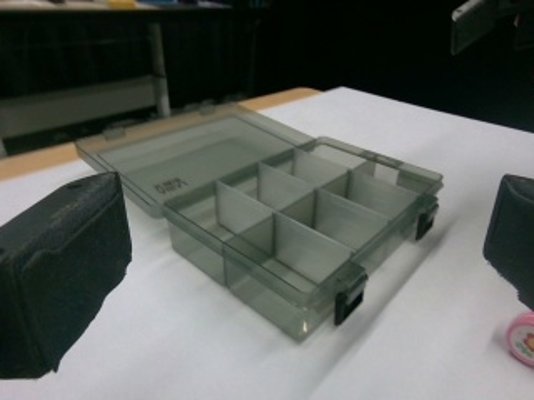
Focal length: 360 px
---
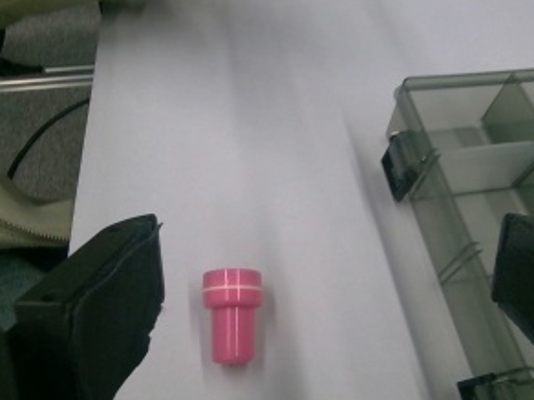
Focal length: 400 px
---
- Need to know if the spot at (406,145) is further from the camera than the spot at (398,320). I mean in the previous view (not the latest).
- yes
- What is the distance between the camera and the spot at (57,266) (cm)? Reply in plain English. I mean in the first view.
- It's roughly 6.2 cm from the lens.
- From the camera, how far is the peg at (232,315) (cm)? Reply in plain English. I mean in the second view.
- The depth is 16.3 cm.
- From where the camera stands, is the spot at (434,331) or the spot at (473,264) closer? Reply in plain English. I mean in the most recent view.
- The spot at (473,264) is closer.
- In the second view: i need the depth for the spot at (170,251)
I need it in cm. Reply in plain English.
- Its depth is about 20.0 cm.
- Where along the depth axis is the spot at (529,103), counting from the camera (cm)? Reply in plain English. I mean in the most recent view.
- 19.7 cm.
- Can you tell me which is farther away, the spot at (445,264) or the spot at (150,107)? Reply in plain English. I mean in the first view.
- The spot at (150,107) is the farther one.
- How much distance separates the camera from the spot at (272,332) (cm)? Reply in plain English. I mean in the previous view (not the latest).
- Around 21.3 cm.
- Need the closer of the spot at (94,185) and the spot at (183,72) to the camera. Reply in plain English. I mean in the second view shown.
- The spot at (94,185), I think.
